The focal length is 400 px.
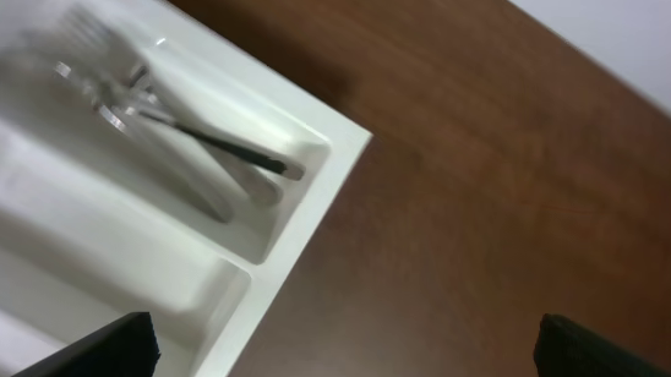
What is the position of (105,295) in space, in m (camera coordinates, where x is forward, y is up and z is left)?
(0.298, -0.080, 0.172)

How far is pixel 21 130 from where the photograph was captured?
0.814 feet

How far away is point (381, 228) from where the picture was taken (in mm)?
319

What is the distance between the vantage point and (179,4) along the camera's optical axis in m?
0.30

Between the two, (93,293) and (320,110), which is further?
(93,293)

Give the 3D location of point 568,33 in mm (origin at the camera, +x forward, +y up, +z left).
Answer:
(325, 129, -195)

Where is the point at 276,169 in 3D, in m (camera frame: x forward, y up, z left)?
(0.305, 0.015, 0.045)

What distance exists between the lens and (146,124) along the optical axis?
0.30m

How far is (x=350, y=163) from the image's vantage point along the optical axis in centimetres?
26.9

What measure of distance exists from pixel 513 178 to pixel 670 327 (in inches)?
7.96

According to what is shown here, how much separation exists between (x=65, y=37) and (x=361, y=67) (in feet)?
0.72

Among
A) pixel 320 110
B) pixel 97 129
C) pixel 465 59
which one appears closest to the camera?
pixel 320 110

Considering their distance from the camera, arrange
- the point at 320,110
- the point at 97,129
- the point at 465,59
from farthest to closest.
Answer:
the point at 465,59
the point at 97,129
the point at 320,110

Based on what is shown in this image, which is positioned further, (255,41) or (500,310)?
(500,310)

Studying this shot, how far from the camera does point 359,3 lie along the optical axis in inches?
12.36

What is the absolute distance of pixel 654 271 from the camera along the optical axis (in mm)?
346

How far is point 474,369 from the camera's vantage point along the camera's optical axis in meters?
0.33

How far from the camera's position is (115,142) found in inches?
11.58

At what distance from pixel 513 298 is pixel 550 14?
0.24 meters

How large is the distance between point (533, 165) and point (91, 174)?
0.33 metres

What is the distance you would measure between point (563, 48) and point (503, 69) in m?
0.06

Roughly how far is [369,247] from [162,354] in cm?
16.9

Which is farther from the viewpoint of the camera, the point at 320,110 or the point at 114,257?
the point at 114,257
